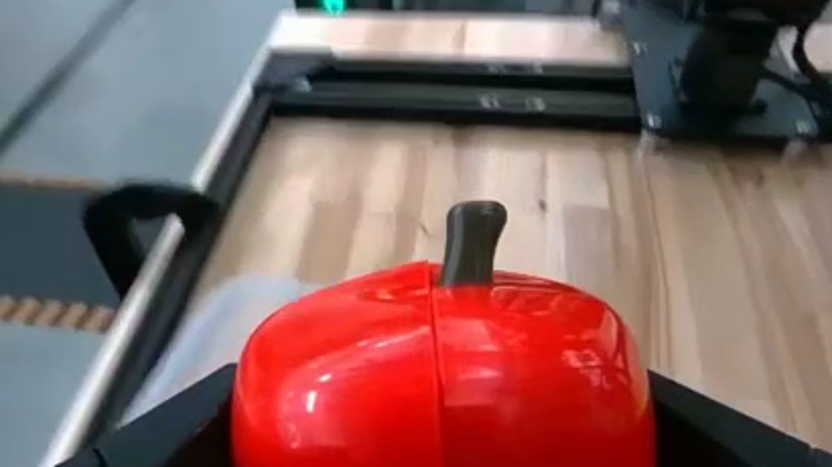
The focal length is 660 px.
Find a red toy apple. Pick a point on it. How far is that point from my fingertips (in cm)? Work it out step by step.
Where the fingertips would meet: pixel (444, 398), depth: about 11.0 cm
Red toy apple: pixel (445, 423), depth: about 7.0 cm
Forward = object depth - fingertip depth = 7.0 - 11.0 = -4.0 cm
Right of the fingertips: about -0.4 cm
Down from the fingertips: about -0.4 cm
Straight-line distance = sqrt(forward^2 + right^2 + down^2) = sqrt((-4.0)^2 + (-0.4)^2 + (-0.4)^2) = 4.0 cm
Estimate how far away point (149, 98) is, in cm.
217.8
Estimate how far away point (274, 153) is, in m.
0.539
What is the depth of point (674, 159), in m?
0.506
